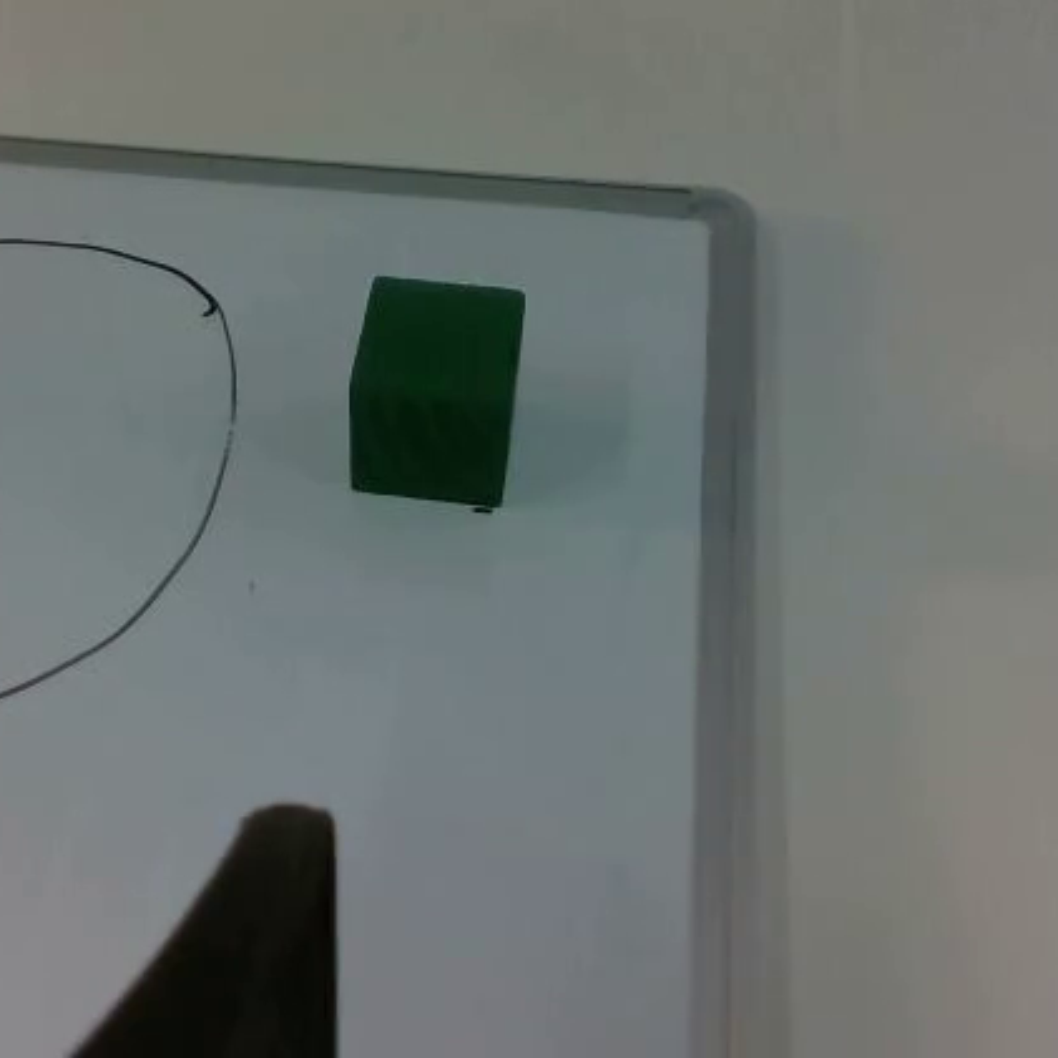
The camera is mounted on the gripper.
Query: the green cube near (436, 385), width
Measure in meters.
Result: 0.049 m
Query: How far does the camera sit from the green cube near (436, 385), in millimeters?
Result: 451 mm
